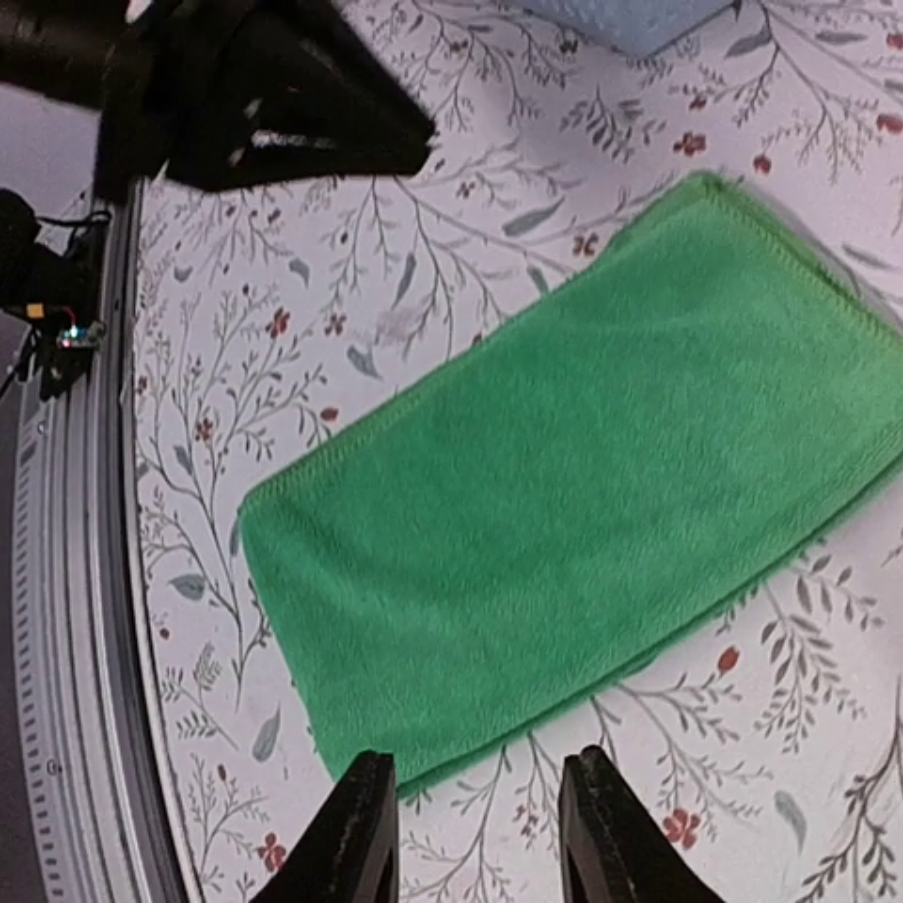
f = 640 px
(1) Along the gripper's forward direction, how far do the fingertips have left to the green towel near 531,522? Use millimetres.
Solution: approx. 141 mm
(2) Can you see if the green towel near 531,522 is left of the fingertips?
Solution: no
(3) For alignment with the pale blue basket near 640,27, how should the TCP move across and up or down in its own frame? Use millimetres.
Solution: 95 mm to the right, 172 mm up
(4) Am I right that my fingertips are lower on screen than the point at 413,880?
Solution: no
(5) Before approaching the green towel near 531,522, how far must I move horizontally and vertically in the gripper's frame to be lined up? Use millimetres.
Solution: 22 mm to the right, 39 mm down
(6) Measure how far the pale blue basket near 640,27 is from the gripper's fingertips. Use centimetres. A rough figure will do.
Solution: approx. 36 cm
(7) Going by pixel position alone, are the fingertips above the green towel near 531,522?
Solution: no
